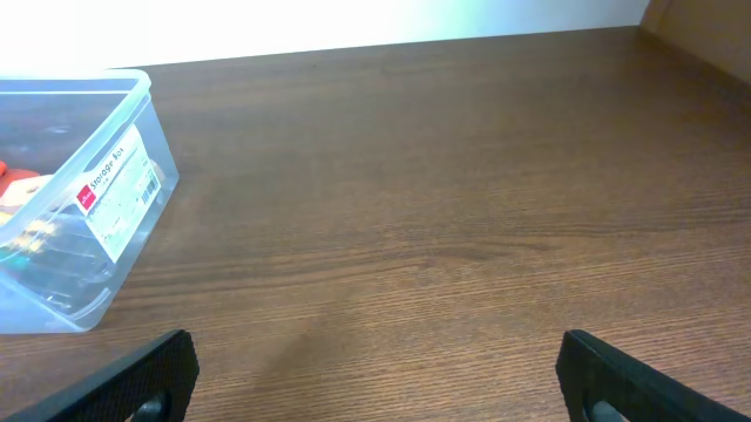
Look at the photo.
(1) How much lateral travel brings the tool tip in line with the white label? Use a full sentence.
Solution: The off-center distance of the white label from the gripper centerline is 16.9 centimetres to the left.
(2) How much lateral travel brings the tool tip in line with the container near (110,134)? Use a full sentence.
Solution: The off-center distance of the container from the gripper centerline is 16.6 centimetres to the left.
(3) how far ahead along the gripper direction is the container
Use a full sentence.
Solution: Moving straight along its axis, the tool tip reaches the level of the container after 16.3 centimetres.
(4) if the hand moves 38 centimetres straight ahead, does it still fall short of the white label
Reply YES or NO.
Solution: NO
